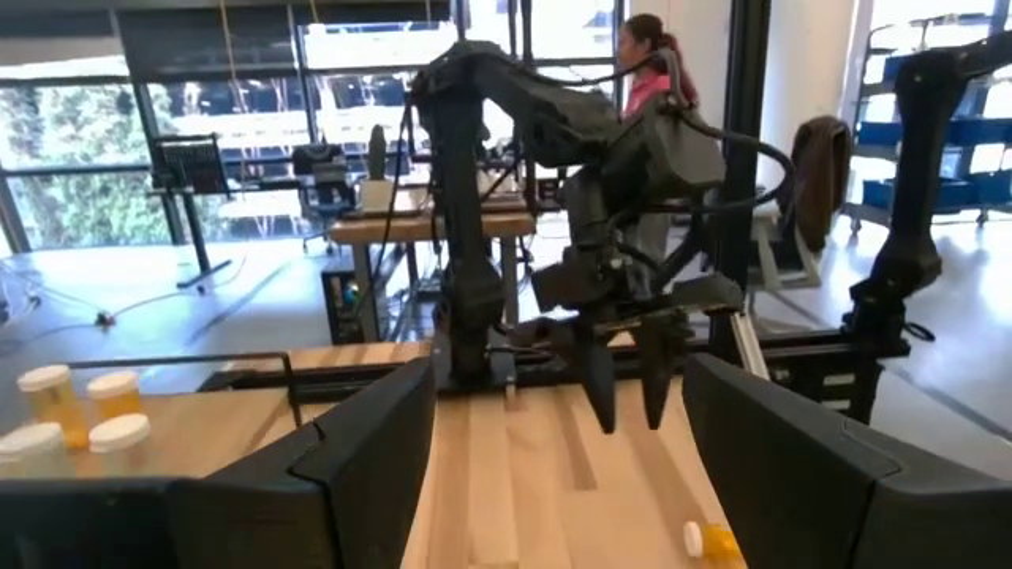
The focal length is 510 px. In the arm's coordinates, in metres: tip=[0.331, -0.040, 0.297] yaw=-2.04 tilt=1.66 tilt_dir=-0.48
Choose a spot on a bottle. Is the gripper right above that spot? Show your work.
Bottle: pixel (43, 384)
Spot straight below the gripper: below the image
Gap right in the image ≈ -0.330 m
Gap up in the image ≈ 0.214 m
Image right, in the arm's axes = (cos(yaw), sin(yaw)) = (cos(-2.04), sin(-2.04)) = (-0.452, -0.892)
Image up, in the arm's axes = (-sin(yaw), cos(yaw)) = (0.892, -0.452)
Move = gap right × image right + gap up × image up = -0.330 × (-0.452, -0.892) + 0.214 × (0.892, -0.452) = (0.340, 0.198) m
Target = tip + move = (0.331, -0.040) + (0.340, 0.198) = (0.671, 0.158) m
Length of the move = √(0.340² + 0.198²) = 0.393 m
Lined up (within 0.02 m)? 0.393 ≥ 0.02, so no
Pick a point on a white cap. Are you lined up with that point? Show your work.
White cap: pixel (124, 429)
Spot straight below the gripper: below the image
Gap right in the image ≈ -0.230 m
Gap up in the image ≈ 0.153 m
Image right, in the arm's axes = (cos(yaw), sin(yaw)) = (cos(-2.04), sin(-2.04)) = (-0.452, -0.892)
Image up, in the arm's axes = (-sin(yaw), cos(yaw)) = (0.892, -0.452)
Move = gap right × image right + gap up × image up = -0.230 × (-0.452, -0.892) + 0.153 × (0.892, -0.452) = (0.240, 0.136) m
Target = tip + move = (0.331, -0.040) + (0.240, 0.136) = (0.571, 0.096) m
Length of the move = √(0.240² + 0.136²) = 0.276 m
Lined up (within 0.02 m)? 0.276 ≥ 0.02, so no
